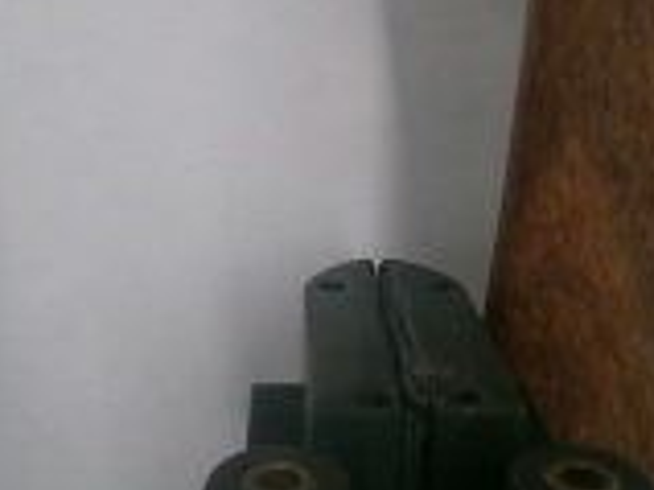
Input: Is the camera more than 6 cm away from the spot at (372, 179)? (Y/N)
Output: Y
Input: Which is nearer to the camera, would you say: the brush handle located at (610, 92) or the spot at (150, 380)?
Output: The closer one is the brush handle located at (610, 92).
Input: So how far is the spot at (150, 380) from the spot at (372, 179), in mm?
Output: It's about 38 mm.
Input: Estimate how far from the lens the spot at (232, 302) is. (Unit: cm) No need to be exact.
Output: Estimated at 11 cm.
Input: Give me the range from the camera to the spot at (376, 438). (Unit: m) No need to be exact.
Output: I'd say 0.07 m.
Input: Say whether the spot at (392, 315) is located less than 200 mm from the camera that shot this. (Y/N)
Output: Y
